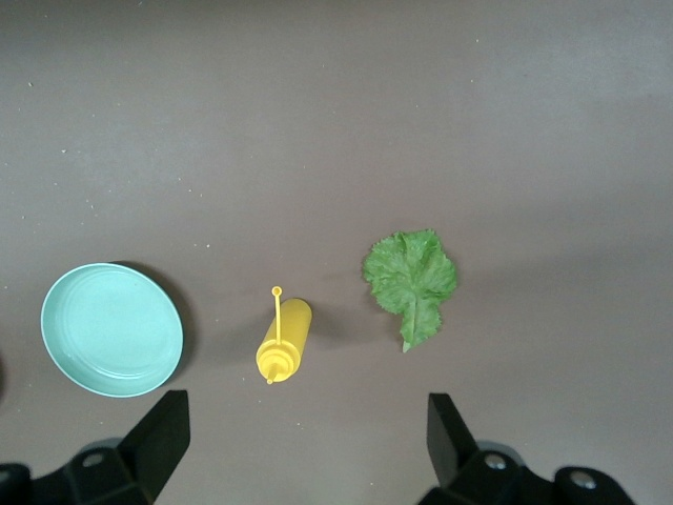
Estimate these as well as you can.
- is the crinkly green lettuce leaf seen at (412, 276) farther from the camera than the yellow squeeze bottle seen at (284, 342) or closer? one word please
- Farther.
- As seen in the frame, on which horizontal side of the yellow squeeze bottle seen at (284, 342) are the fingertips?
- Right.
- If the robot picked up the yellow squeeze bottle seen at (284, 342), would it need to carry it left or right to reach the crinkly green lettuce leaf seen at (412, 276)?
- Right.
